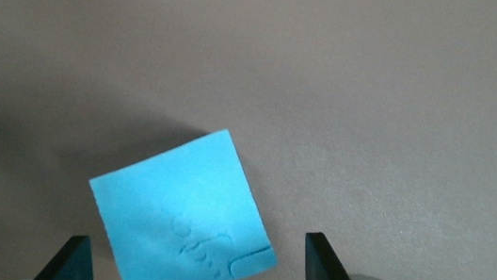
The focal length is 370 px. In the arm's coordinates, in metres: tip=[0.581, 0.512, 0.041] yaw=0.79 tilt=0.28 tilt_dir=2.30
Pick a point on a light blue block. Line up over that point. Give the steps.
Light blue block: at (180, 213)
Spot straight below the gripper: (199, 238)
Error right in the image ≈ -0.006 m
Error up in the image ≈ 0.013 m
Image right, in the arm's axes = (cos(yaw), sin(yaw)) = (cos(0.79), sin(0.79)) = (0.704, 0.710)
Image up, in the arm's axes = (-sin(yaw), cos(yaw)) = (-0.710, 0.704)
Move = error right · image right + error up · image up = -0.006 · (0.704, 0.710) + 0.013 · (-0.710, 0.704) = (-0.013, 0.005) m
Goal = tip + move = (0.581, 0.512) + (-0.013, 0.005) = (0.568, 0.517) m
Length of the move = √((-0.013)² + 0.005²) = 0.014 m
Lined up to begin with (within 0.02 m)? 0.014 < 0.02, so yes
